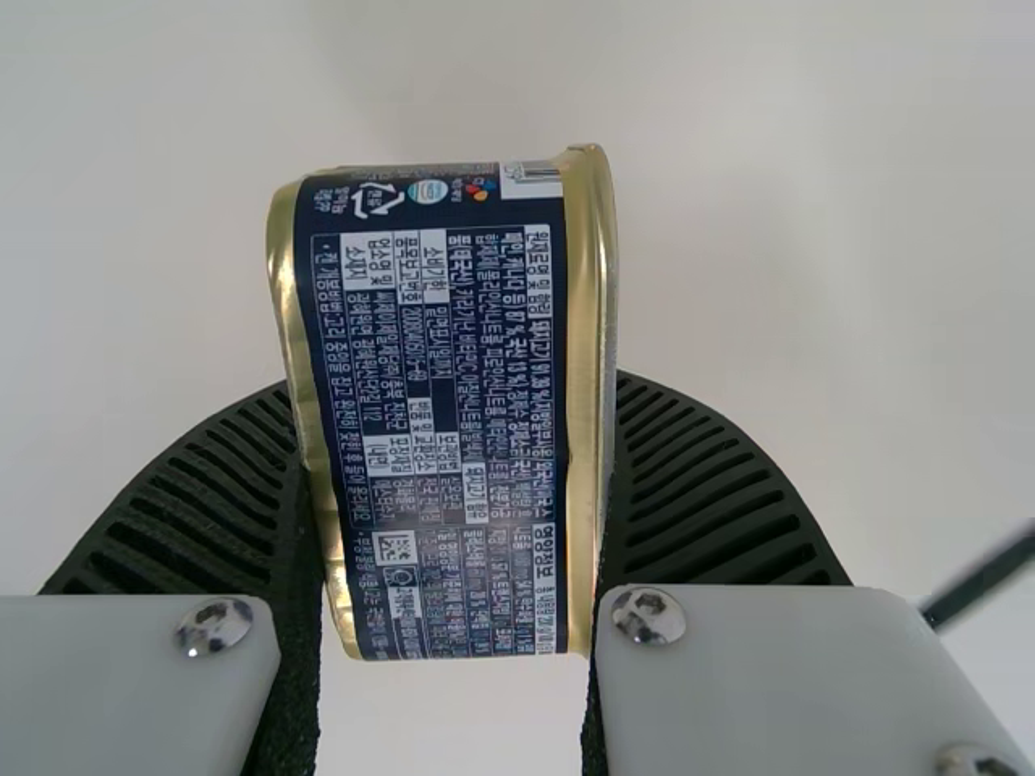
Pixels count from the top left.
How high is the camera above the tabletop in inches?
9.0 inches
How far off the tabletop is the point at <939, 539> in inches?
0.0 inches
